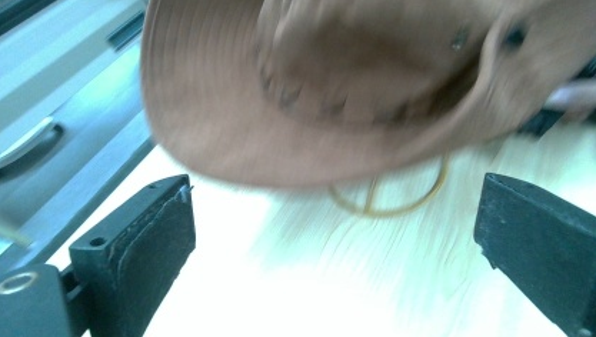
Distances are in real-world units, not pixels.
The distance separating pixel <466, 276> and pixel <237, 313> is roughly 245 mm.
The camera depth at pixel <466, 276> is 310 mm.
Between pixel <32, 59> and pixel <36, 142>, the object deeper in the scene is pixel <36, 142>.
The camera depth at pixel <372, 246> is 350 mm.
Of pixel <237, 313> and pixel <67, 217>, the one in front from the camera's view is pixel <237, 313>.
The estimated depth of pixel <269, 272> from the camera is 362 mm.
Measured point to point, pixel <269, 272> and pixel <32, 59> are 1261 mm apart.
